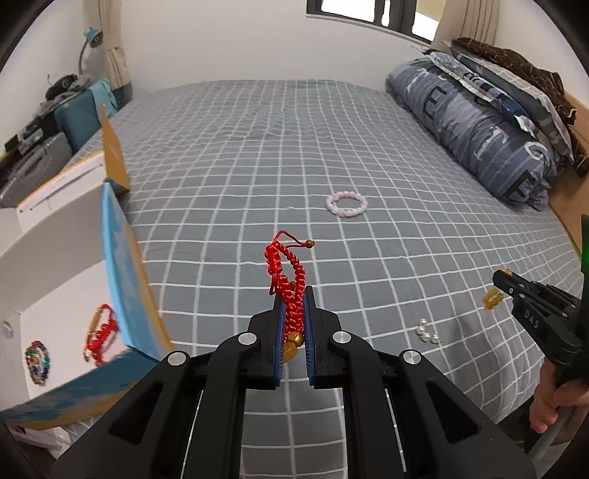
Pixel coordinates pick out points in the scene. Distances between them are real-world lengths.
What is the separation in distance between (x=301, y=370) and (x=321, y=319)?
157 millimetres

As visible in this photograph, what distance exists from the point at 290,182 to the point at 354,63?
960 millimetres

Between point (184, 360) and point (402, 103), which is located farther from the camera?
point (402, 103)

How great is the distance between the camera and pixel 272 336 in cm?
7.8

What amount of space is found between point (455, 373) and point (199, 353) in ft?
1.01

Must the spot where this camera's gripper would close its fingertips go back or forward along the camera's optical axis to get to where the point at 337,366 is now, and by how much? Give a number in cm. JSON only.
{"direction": "back", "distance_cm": 6.6}

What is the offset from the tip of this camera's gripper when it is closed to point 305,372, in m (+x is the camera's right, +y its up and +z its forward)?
(0.013, -0.099, 0.075)

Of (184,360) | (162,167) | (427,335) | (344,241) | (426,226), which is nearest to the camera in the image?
(184,360)

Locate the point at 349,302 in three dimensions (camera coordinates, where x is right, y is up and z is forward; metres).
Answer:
(0.068, -0.073, 0.262)

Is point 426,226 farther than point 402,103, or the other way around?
point 402,103

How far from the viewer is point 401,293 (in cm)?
27.3

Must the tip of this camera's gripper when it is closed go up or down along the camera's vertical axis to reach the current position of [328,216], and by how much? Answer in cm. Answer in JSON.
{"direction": "up", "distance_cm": 7.6}

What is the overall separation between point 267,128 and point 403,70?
32.18 inches

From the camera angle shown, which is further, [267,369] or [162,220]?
[162,220]

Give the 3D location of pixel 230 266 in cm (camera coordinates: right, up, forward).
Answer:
(-8.1, -3.2, 28.5)

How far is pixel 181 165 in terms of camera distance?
1.527 feet

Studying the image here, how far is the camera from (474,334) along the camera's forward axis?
22.8 cm

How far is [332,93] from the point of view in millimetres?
857

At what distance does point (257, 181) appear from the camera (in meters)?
0.42

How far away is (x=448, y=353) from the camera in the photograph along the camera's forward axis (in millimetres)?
213

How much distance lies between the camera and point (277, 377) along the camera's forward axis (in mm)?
62

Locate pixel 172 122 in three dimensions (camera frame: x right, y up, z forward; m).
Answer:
(-0.444, 0.439, 0.665)

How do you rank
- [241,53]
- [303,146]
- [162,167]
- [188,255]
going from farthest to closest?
[241,53], [303,146], [162,167], [188,255]

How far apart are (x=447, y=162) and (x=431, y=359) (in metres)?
0.68

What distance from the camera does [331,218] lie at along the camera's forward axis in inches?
14.16

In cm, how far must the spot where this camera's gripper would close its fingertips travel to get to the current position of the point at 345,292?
15.7

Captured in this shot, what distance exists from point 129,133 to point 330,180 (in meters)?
0.78
